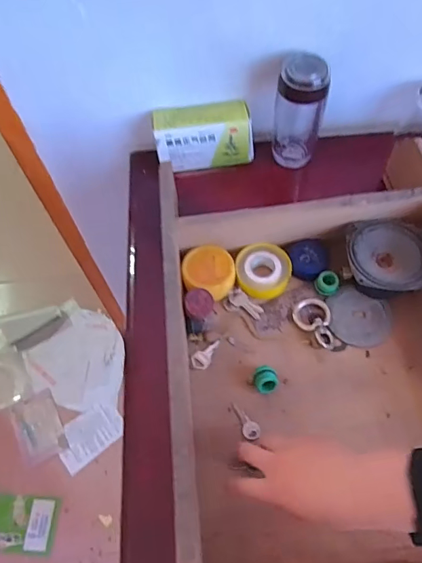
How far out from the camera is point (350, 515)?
0.363 metres

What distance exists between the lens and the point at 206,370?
1.808 ft

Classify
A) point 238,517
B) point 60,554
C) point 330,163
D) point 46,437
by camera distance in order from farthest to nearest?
point 46,437 > point 60,554 > point 330,163 > point 238,517

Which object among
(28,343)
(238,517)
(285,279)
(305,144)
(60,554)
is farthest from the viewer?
(28,343)

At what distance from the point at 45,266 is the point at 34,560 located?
112.4 centimetres

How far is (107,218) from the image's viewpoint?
37.68 inches

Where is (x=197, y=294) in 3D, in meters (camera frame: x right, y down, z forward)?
(-0.017, 0.016, 0.543)

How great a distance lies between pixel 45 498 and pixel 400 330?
1.236m

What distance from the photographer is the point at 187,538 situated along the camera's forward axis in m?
0.380

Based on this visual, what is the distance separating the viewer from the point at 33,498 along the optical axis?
1.344 m

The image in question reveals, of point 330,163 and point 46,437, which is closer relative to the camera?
point 330,163

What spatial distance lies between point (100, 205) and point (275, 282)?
1.601 ft

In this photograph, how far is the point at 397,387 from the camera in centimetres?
53.4

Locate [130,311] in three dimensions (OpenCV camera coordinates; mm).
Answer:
(-110, 41, 612)

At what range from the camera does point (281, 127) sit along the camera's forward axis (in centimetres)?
70.1

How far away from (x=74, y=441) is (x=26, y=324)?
0.457 m

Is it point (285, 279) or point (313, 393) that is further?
point (285, 279)

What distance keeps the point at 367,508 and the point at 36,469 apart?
51.67 inches

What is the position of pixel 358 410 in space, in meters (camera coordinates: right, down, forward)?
(0.173, 0.151, 0.523)

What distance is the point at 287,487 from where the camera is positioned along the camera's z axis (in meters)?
0.395

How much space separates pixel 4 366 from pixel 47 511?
51.8 cm

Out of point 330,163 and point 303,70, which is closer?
point 303,70

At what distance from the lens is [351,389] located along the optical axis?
1.764 ft
